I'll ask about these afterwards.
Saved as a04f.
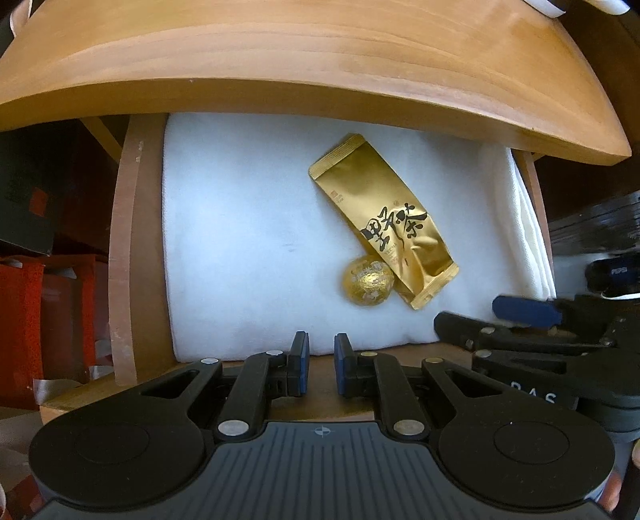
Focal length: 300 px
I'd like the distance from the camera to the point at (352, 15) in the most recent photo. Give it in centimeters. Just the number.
7.0
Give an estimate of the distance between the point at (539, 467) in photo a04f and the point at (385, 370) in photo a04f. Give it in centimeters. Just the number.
5.8
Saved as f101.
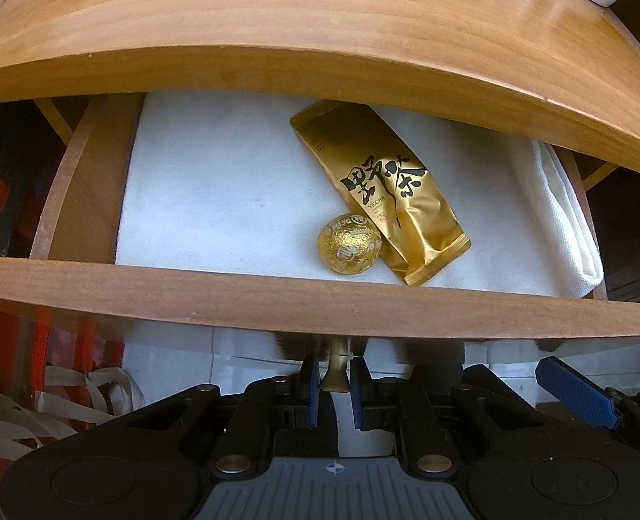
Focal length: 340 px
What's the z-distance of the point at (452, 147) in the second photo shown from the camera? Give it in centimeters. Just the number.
23.0
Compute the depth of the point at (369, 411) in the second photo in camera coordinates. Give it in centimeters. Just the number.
9.0
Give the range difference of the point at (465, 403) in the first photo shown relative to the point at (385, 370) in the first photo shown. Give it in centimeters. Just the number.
-2.7
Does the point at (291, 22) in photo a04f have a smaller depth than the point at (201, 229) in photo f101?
Yep.
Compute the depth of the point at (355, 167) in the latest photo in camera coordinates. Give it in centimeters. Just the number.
20.9
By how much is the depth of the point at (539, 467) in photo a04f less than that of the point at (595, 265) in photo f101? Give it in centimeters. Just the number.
10.9
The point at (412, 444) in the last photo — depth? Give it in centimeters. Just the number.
6.4
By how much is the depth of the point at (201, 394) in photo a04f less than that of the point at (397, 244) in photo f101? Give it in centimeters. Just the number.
12.3
